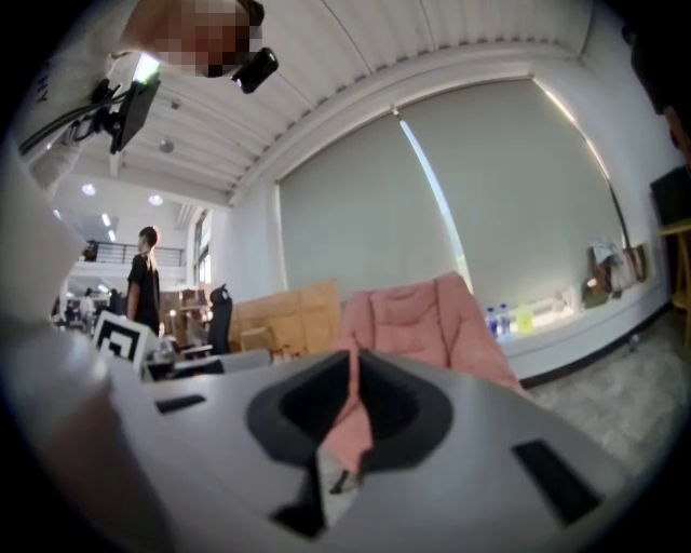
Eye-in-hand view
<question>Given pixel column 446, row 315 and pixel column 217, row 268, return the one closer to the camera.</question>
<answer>Pixel column 446, row 315</answer>
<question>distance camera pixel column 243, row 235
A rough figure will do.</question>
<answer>201 centimeters</answer>
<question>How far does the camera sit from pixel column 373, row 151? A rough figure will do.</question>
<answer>132 centimeters</answer>
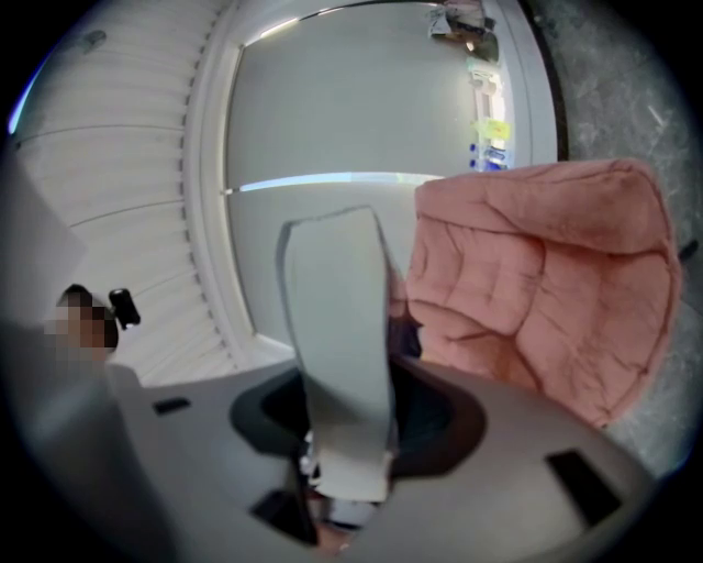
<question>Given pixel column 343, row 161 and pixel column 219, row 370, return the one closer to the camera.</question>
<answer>Pixel column 343, row 161</answer>
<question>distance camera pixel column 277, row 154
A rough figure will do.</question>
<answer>99 centimeters</answer>
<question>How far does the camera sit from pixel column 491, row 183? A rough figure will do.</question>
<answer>33 centimeters</answer>
